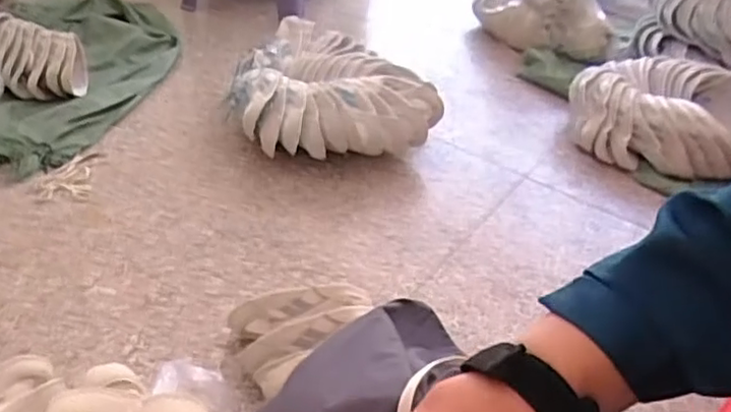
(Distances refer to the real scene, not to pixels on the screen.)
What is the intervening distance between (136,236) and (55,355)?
29.3 cm

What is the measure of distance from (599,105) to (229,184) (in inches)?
34.94

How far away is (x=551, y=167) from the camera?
1565mm

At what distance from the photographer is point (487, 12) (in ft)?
6.858

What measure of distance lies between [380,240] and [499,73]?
86.5 cm

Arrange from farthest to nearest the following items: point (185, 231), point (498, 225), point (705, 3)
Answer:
point (705, 3), point (498, 225), point (185, 231)

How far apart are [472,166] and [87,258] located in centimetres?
83.8

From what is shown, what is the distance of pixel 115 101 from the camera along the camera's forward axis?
5.111 feet

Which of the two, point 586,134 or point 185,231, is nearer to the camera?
point 185,231

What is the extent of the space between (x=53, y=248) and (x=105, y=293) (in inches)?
6.12

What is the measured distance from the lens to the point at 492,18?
208.6 centimetres

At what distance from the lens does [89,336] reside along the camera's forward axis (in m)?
1.021

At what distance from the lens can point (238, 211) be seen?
1315mm

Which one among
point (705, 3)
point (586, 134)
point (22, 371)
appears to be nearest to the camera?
point (22, 371)

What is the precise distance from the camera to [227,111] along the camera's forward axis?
148.7cm

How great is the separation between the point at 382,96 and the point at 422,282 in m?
0.449

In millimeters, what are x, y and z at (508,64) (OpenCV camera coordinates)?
(416, -413, 1962)

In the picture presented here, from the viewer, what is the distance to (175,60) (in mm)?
1830

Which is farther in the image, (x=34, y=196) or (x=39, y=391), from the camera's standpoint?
(x=34, y=196)

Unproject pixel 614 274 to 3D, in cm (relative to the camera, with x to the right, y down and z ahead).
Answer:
(12.2, 3.3, 33.7)

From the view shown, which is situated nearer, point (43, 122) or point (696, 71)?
point (43, 122)

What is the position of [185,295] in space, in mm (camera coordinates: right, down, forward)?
(-305, 151, 1117)

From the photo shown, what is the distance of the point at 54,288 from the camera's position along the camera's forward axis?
1.087 m
